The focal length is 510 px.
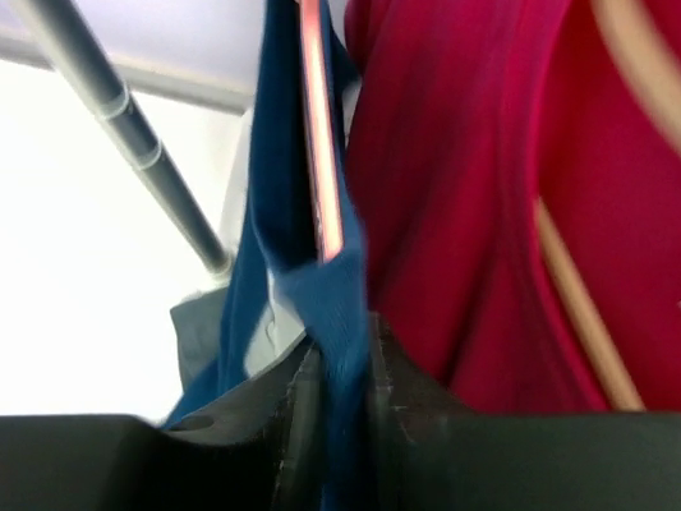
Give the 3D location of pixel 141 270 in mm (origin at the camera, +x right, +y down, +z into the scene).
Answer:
(-201, 15, 520)

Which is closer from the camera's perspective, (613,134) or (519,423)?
(519,423)

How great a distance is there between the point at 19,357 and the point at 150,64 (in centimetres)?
34.6

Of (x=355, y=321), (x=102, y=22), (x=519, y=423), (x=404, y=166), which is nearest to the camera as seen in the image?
(x=519, y=423)

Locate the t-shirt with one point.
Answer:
(306, 238)

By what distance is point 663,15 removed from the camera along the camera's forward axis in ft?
0.37

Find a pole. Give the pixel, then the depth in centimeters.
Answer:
(124, 119), 24.2 centimeters

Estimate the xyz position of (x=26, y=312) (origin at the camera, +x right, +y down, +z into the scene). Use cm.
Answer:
(-30.7, 5.6, 50.6)

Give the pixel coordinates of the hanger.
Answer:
(318, 142)

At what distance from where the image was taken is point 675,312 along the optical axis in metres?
0.13

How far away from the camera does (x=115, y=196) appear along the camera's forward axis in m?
0.55

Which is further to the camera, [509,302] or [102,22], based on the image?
[102,22]

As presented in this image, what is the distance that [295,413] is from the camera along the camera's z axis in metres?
0.08

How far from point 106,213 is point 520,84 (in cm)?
49.2

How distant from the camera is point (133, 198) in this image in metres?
0.55

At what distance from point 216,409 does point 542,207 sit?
130mm

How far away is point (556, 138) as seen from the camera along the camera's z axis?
0.504 feet

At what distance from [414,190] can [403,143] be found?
22 mm

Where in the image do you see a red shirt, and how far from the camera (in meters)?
[469,182], 0.190 meters

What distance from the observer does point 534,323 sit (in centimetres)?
17.9

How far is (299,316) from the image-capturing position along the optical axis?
0.404ft
